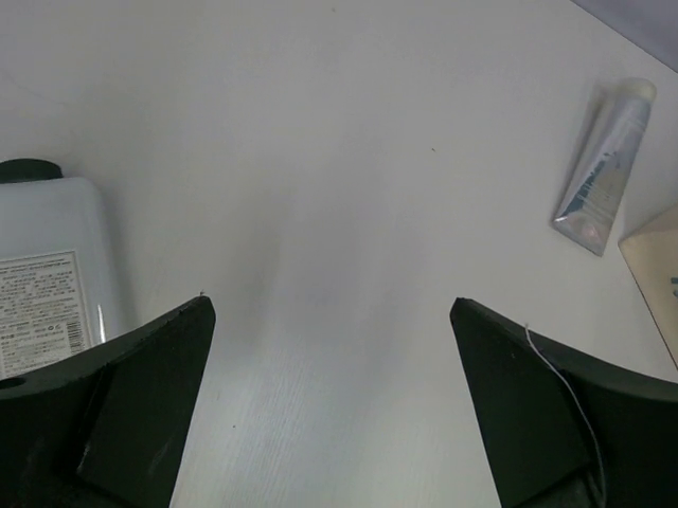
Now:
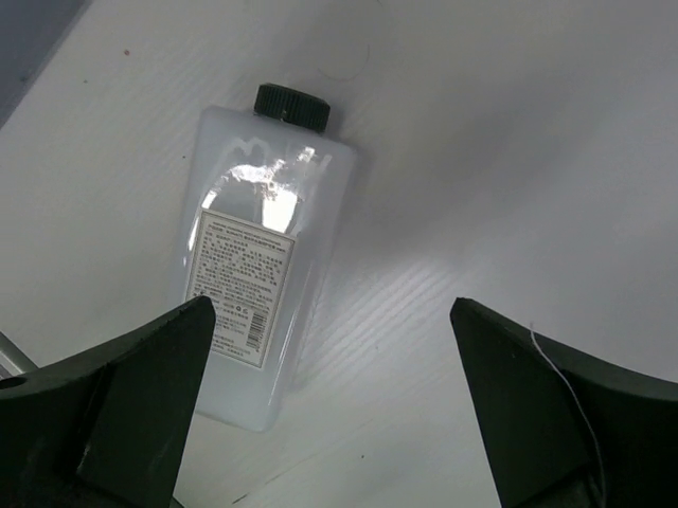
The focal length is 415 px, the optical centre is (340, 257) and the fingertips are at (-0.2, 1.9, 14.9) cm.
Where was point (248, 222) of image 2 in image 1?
[28, 256]
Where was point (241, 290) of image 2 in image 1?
[46, 312]
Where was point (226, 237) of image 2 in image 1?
[13, 276]
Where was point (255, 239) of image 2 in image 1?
[41, 265]
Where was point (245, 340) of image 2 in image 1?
[69, 351]
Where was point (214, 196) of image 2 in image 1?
out of view
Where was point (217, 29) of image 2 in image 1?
out of view
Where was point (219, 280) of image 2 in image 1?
[22, 314]
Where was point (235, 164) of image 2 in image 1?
out of view
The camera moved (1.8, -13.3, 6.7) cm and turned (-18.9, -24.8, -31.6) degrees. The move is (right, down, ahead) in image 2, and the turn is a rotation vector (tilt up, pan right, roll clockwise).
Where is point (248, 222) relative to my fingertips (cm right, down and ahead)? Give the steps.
Same point in image 1: (28, 256)
Lens distortion: small
Corrected for the turn = (28, 256) rotated by (18.9, 24.8, 31.6) degrees = (303, 23)
Shift in y = 23 - 222 = -199 px
Pixels from centre = 23 - 257 = -234 px
Depth = (focal length × move down - pixels from centre × move ahead) / shift = (415 × (-13.3) - (-234) × 6.7) / (-199) = (-5519.5 - (-1567.8)) / (-199) = -3951.7 / (-199) = 19.9 cm
Right of the camera = (x - centre x) × depth / focal length = (248 - 340) × 19.9 / 415 = -4.4 cm
Down from the camera = (y - centre y) × depth / focal length = (222 - 257) × 19.9 / 415 = -1.7 cm
Offset = (right, down, depth) - fingertips = (-4.4, -1.7, 19.9) - (-0.2, 1.9, 14.9) = (-4.2, -3.6, 5.0) cm
Is that point where the fingertips would close? no
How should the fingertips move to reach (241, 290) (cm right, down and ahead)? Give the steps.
Same point in image 1: (46, 312)
Lens distortion: small
Corrected for the turn = (46, 312) rotated by (18.9, 24.8, 31.6) degrees = (295, 81)
Shift in y = 81 - 290 = -209 px
Pixels from centre = 81 - 257 = -176 px
Depth = (focal length × move down - pixels from centre × move ahead) / shift = (415 × (-13.3) - (-176) × 6.7) / (-209) = (-5519.5 - (-1179.2)) / (-209) = -4340.3 / (-209) = 20.8 cm
Right of the camera = (x - centre x) × depth / focal length = (241 - 340) × 20.8 / 415 = -5.0 cm
Down from the camera = (y - centre y) × depth / focal length = (290 - 257) × 20.8 / 415 = 1.7 cm
Offset = (right, down, depth) - fingertips = (-5.0, 1.7, 20.8) - (-0.2, 1.9, 14.9) = (-4.8, -0.2, 5.9) cm
Is that point where the fingertips would close? no
